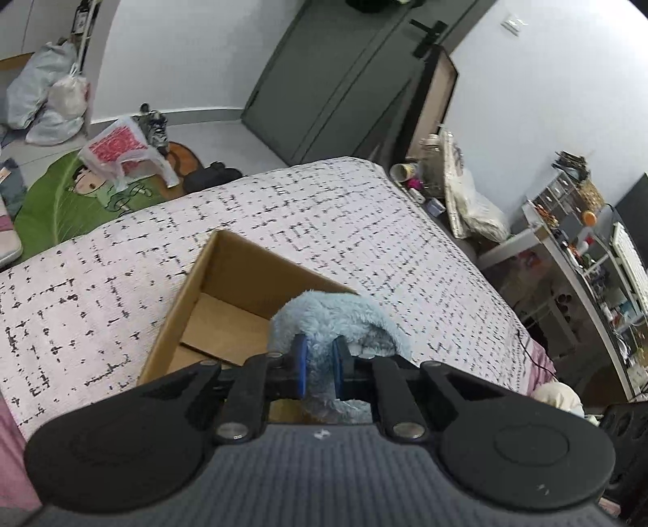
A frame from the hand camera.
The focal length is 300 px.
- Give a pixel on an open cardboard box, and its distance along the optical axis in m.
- (227, 292), 0.311 m
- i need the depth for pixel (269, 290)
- Approx. 0.304 m.
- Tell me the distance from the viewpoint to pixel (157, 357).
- Approx. 0.177 m.
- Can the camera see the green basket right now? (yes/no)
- No.
